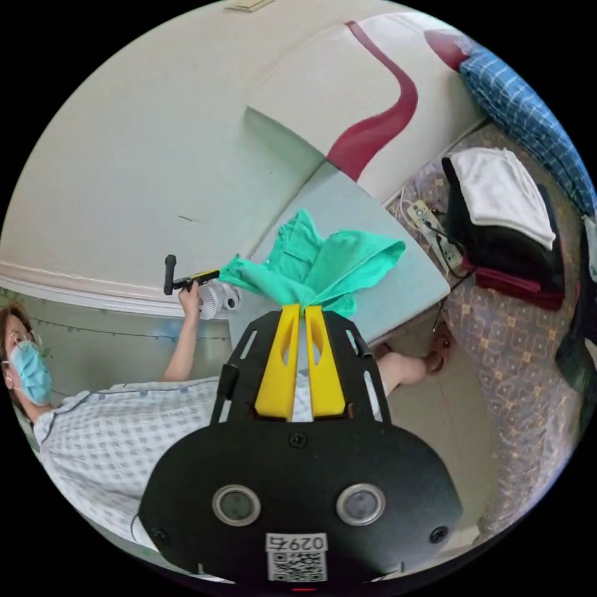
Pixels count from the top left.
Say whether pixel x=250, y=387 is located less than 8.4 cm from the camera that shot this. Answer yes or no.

yes

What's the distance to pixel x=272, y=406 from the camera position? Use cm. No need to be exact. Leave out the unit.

6

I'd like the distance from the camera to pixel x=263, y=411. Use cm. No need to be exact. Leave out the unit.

6

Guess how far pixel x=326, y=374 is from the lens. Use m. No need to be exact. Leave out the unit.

0.07

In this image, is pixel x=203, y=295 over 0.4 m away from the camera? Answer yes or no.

yes

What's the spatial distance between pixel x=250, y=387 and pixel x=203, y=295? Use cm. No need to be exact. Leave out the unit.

81

